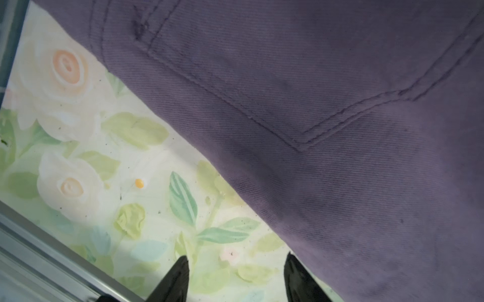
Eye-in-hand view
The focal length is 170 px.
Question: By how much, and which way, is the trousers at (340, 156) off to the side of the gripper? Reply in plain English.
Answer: Close to 6 centimeters right.

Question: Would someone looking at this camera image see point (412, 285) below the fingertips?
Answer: Yes.

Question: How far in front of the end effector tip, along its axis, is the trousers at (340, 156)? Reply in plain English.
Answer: 3 centimeters in the pointing direction.

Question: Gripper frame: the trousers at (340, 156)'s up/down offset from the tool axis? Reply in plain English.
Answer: Go 5 centimeters up.

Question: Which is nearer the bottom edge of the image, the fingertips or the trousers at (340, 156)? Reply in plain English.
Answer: The fingertips are closer to the bottom edge than the trousers at (340, 156).

